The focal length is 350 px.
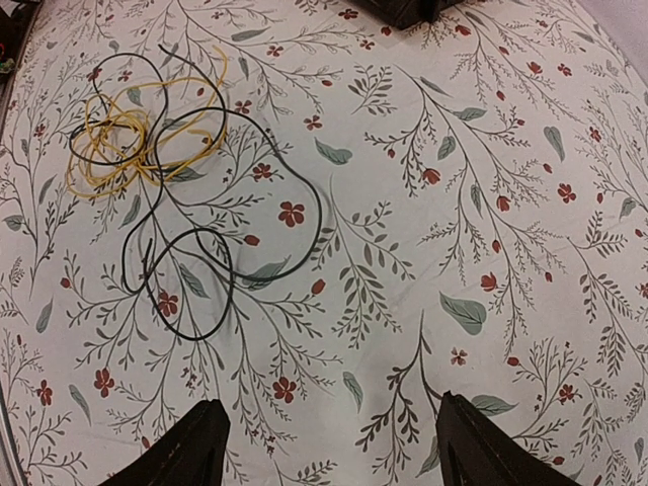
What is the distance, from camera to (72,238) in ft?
0.689

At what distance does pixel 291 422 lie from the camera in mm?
176

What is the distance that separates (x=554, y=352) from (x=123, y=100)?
14.94 inches

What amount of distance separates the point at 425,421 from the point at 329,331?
78 millimetres

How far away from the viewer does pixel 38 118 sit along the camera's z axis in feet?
0.809

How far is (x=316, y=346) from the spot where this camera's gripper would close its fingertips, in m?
0.096

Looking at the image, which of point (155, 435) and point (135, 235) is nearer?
point (155, 435)

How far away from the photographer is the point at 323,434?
0.174 metres

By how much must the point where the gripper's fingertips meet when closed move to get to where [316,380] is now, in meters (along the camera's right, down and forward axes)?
(-0.006, 0.026, 0.090)

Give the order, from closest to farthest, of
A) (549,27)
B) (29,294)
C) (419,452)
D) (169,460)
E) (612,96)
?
(169,460)
(419,452)
(29,294)
(612,96)
(549,27)

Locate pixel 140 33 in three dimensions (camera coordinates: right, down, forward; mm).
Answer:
(-186, -207, 269)

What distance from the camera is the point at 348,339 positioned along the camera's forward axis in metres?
0.189

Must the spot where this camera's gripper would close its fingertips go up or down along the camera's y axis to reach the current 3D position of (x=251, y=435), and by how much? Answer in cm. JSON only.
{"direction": "down", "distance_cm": 6.0}

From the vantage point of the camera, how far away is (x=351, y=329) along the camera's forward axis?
191 mm

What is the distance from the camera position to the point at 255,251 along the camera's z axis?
20.5 cm

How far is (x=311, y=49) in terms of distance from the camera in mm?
251

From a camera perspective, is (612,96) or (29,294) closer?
(29,294)

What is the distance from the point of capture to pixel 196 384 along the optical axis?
183 millimetres

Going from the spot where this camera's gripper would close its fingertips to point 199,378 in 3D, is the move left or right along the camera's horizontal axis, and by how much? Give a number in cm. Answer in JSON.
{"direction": "left", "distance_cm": 7.5}

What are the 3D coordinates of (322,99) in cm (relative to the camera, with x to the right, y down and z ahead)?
(-0.2, -10.1, 23.5)

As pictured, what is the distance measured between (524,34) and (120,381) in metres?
0.447

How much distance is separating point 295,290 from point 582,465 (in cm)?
23.7

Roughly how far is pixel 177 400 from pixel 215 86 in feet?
0.735

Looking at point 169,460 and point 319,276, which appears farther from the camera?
point 319,276

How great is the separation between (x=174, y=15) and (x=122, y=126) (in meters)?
0.143

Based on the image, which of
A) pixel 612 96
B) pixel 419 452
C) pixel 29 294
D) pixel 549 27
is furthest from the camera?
pixel 549 27

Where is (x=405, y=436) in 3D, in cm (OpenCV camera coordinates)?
(4.6, 11.2, 17.2)
